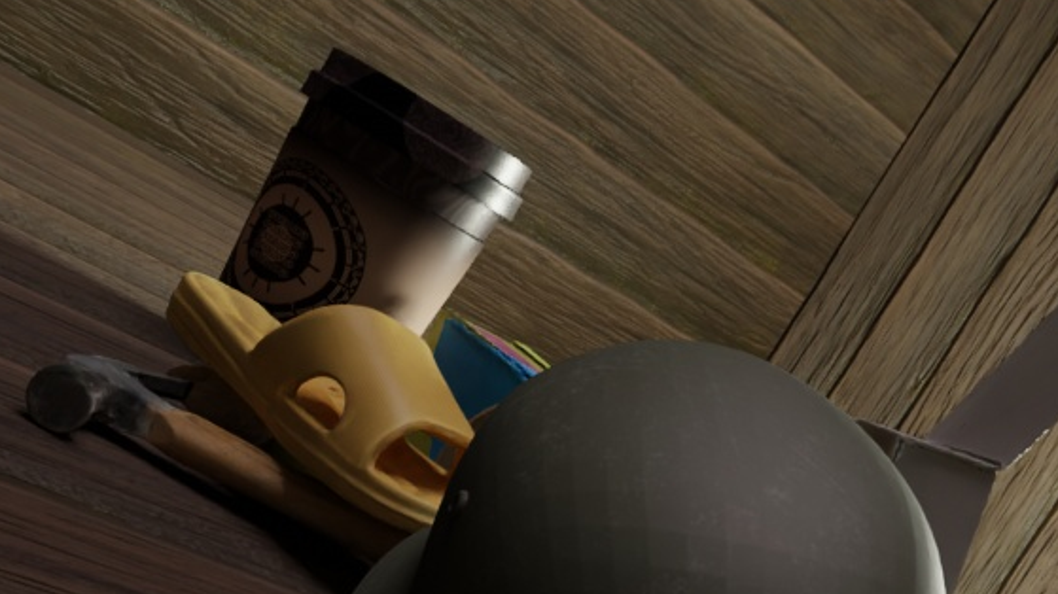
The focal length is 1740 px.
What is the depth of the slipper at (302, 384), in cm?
88.0
